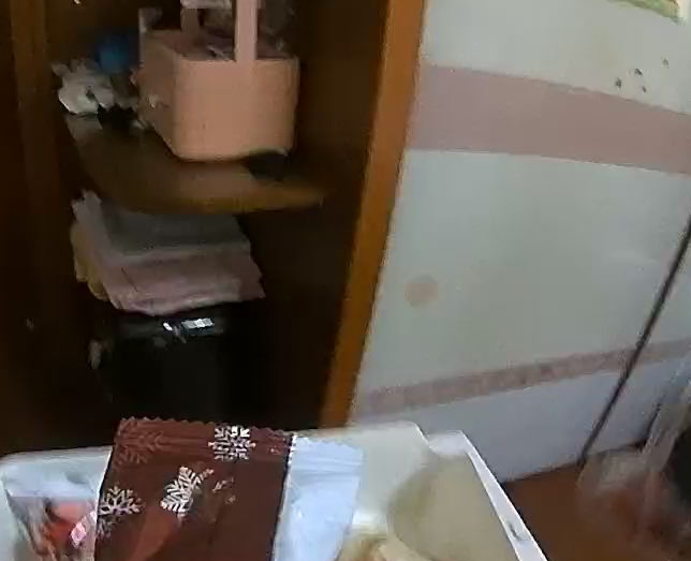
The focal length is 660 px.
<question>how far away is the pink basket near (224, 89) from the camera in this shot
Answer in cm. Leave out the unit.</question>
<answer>85.1</answer>
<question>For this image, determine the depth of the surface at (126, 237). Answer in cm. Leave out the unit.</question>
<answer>112.1</answer>
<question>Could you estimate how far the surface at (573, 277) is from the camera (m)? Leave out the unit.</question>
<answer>1.143</answer>
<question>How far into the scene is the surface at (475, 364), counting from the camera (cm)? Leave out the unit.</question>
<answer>115.6</answer>
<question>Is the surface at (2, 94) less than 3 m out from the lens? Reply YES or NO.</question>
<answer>YES</answer>
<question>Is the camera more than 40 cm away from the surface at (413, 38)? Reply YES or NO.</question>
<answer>YES</answer>
